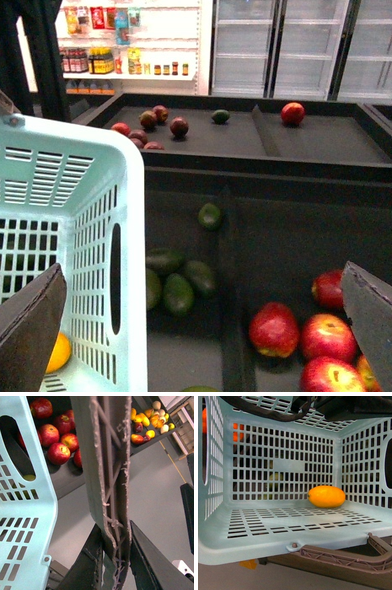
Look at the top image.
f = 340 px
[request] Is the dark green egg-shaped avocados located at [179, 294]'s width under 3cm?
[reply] no
